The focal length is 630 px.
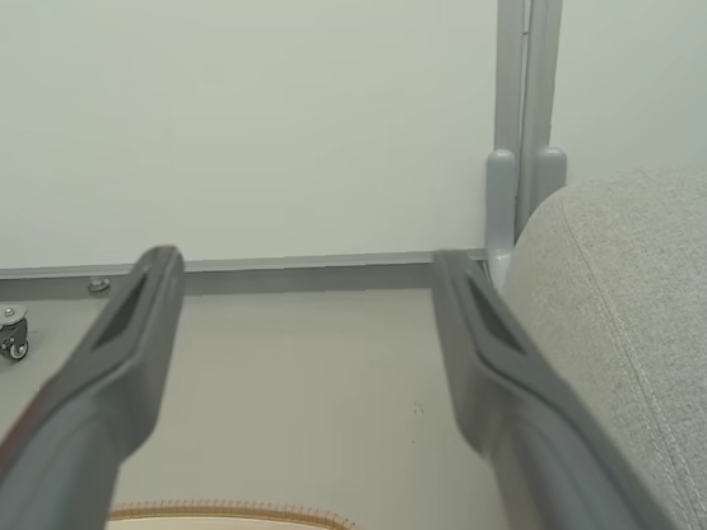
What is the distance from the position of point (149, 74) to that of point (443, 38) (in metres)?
0.404

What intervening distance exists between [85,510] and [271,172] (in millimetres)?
857

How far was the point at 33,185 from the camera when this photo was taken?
3.046ft

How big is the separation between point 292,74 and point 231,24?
4.13 inches

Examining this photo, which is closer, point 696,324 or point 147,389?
point 147,389

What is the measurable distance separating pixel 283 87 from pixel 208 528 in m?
0.563

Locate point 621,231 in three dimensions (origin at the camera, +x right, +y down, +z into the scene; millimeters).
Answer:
(189, -25, 468)

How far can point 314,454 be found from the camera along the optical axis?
29.38 inches

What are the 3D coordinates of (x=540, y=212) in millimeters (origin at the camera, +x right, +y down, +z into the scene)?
(165, -47, 574)

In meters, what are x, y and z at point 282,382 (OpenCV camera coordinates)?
(-0.097, 0.159, 0.853)

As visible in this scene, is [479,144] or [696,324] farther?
[479,144]

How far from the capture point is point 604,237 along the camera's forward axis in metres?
0.473

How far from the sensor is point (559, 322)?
1.475 feet

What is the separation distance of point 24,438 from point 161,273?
0.035 m

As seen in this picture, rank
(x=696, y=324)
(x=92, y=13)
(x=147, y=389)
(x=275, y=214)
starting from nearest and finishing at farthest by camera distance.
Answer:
(x=147, y=389), (x=696, y=324), (x=92, y=13), (x=275, y=214)

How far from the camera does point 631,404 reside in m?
0.355

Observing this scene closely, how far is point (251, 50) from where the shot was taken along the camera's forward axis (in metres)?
0.816

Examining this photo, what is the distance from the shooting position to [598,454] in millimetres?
75

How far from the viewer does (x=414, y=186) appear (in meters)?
0.912

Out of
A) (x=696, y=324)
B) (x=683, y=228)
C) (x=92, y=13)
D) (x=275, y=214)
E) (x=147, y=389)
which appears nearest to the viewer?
(x=147, y=389)

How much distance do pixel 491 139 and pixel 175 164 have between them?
456 millimetres

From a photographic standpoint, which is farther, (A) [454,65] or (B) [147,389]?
(A) [454,65]

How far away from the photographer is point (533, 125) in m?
0.857
